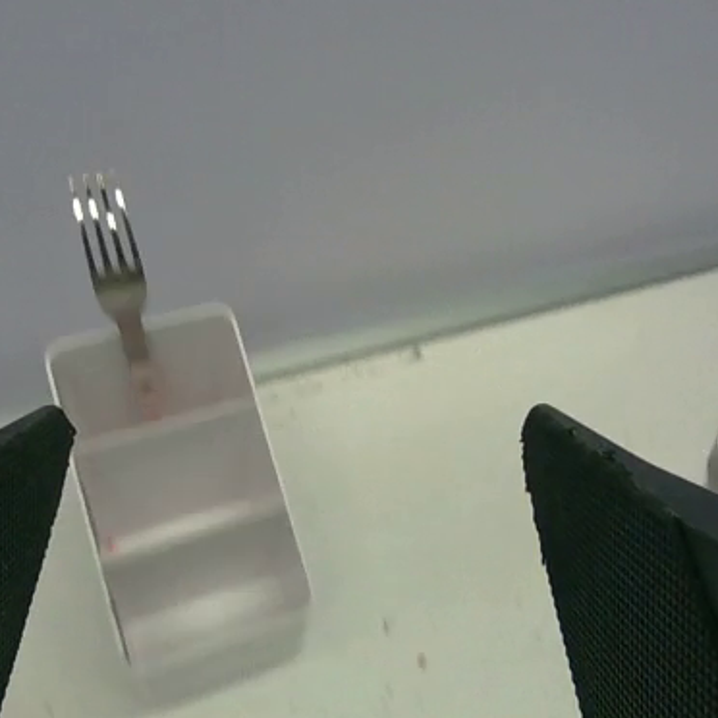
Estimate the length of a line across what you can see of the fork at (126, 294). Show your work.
True size ≈ 2.2 cm
Edges: (98, 302), (145, 290)
Size in the image = √((145 − 98)² + (302 − 290)²) = 49 px
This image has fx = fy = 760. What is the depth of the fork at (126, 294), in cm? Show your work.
Distance = focal length × true size / size in the image = 760 × 2.2 / 49 = 34.1 cm
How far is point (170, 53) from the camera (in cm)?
36.7
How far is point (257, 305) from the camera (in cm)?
52.6
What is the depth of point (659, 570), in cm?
8.6
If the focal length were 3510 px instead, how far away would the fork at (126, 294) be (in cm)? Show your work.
Distance = focal length × true size / size in the image = 3510 × 2.2 / 49 = 157.6 cm
